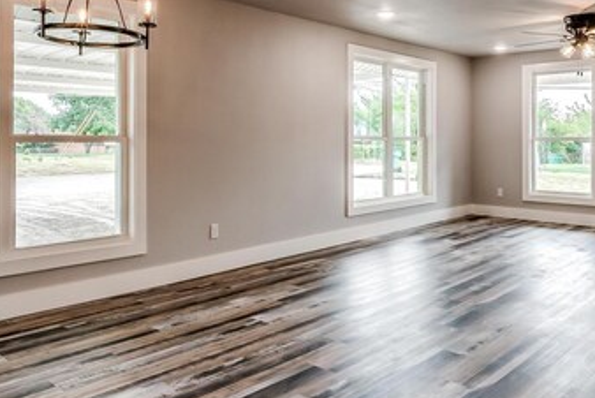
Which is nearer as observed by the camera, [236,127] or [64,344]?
[64,344]

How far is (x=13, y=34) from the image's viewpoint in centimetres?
372

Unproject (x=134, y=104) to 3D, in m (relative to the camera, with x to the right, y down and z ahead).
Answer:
(-1.27, -0.74, 4.37)

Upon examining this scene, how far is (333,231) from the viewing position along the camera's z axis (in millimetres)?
6224

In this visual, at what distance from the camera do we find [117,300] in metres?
4.23

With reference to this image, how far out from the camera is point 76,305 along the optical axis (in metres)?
4.11

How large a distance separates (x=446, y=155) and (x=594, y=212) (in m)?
2.04

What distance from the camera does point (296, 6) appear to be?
5.17 metres

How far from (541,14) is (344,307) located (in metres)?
3.61

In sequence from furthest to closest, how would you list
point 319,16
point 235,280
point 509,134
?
point 509,134
point 319,16
point 235,280

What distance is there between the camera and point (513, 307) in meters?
3.97

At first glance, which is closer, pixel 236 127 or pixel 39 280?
pixel 39 280

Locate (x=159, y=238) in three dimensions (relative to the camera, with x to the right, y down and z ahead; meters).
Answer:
(-1.12, 0.31, 4.62)

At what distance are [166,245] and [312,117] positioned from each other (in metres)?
2.14

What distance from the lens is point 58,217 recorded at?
4106 mm

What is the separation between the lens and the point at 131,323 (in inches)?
146

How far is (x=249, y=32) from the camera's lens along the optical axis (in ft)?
17.0

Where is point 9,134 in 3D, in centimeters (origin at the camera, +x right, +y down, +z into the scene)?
(-192, -44, 377)

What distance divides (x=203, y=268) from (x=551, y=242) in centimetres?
390

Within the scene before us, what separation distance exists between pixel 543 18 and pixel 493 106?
273cm

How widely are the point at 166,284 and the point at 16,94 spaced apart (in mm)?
1838

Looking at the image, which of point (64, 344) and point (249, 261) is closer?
point (64, 344)

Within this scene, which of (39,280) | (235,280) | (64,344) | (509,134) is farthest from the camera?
(509,134)
